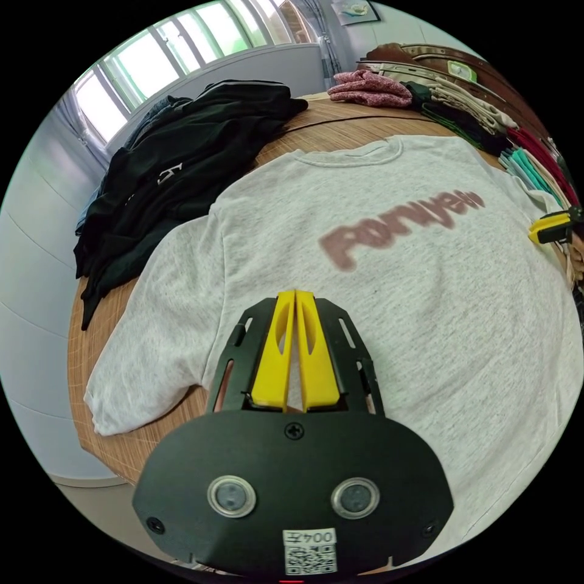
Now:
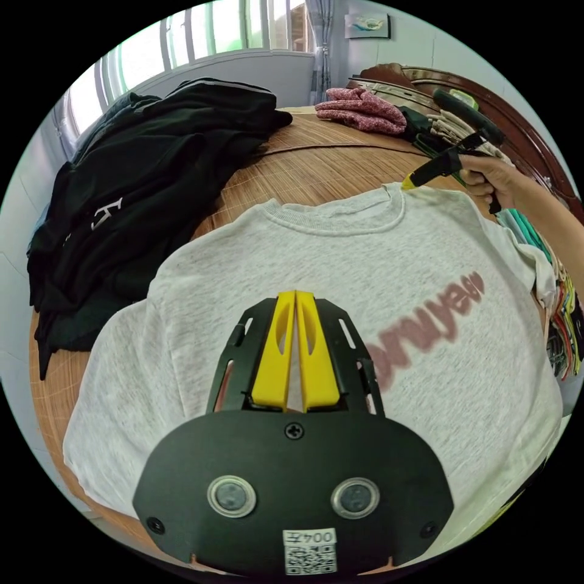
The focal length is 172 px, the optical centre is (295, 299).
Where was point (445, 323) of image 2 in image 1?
[439, 215]
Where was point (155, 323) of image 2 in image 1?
[213, 224]
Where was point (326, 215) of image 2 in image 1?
[338, 155]
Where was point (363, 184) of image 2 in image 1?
[367, 141]
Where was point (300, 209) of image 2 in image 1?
[319, 153]
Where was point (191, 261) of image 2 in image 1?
[240, 190]
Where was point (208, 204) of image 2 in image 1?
[248, 163]
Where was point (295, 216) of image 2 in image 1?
[315, 156]
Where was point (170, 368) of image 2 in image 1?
[220, 249]
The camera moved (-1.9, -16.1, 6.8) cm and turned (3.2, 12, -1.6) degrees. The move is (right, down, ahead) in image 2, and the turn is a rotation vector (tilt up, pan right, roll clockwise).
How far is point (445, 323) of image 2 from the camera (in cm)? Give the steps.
In image 1: (439, 215)
Lens distortion: too large to triangulate
Depth ≈ 19.7 cm
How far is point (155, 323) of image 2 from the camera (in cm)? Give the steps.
In image 1: (213, 224)
Lens distortion: too large to triangulate
Depth ≈ 18.5 cm
